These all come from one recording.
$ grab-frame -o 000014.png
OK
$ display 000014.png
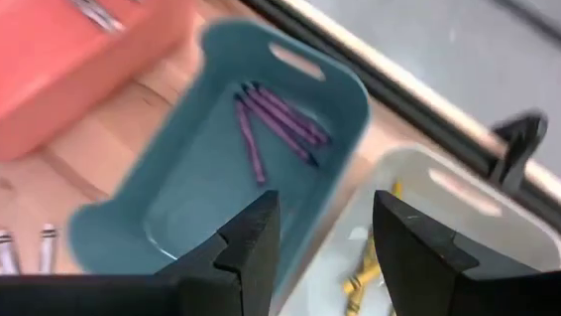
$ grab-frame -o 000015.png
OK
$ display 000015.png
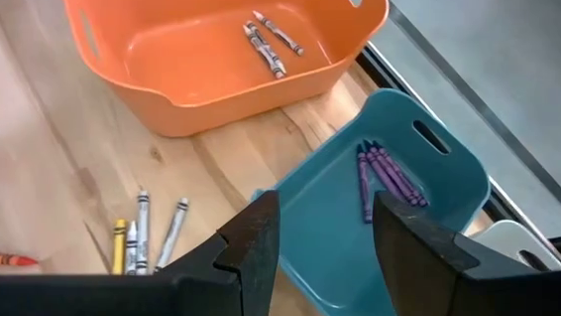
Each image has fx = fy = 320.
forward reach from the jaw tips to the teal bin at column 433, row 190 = 223mm
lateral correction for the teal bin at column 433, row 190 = Right
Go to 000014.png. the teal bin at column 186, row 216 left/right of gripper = Left
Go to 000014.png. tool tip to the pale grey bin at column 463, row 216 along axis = 135mm
